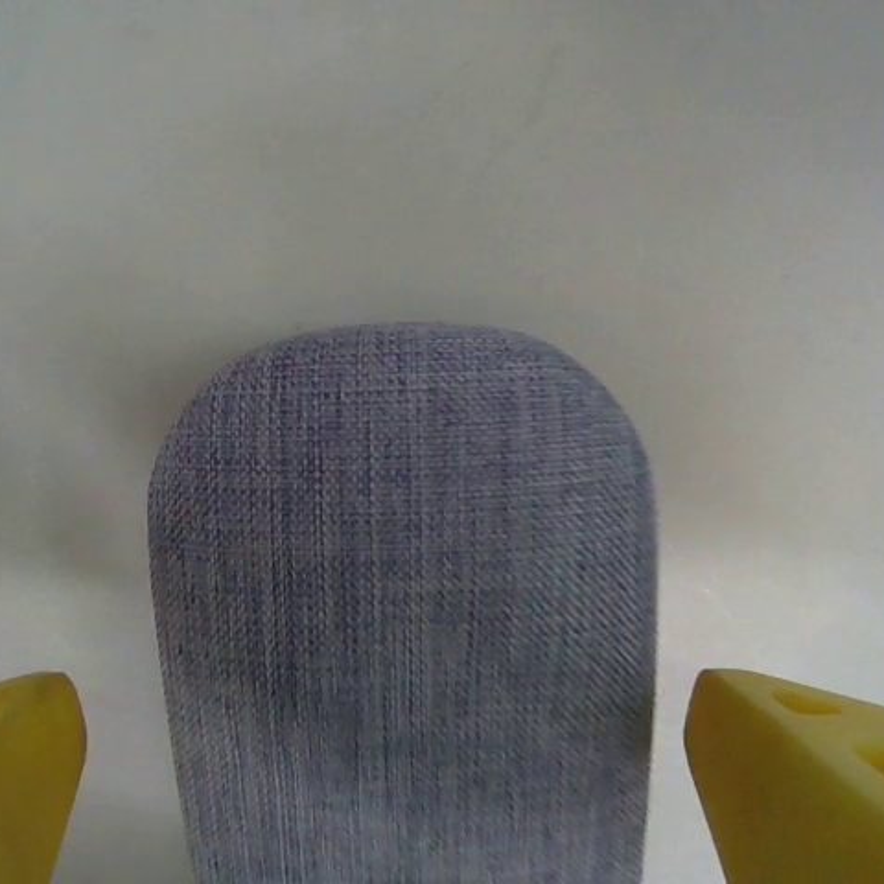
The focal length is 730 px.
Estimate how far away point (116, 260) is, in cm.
9.7
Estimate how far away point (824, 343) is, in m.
0.104
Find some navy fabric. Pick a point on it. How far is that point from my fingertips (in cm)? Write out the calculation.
Where the fingertips would meet: at (384, 706), depth ≈ 9.3 cm
Navy fabric: at (404, 529), depth ≈ 8.4 cm
Forward = object depth - fingertip depth = 8.4 - 9.3 = -0.9 cm
Right of the fingertips ≈ 0.2 cm
Down from the fingertips ≈ -2.4 cm
Distance = √(forward² + right² + down²) = √((-0.9)² + 0.2² + (-2.4)²) = 2.6 cm
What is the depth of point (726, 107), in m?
0.092
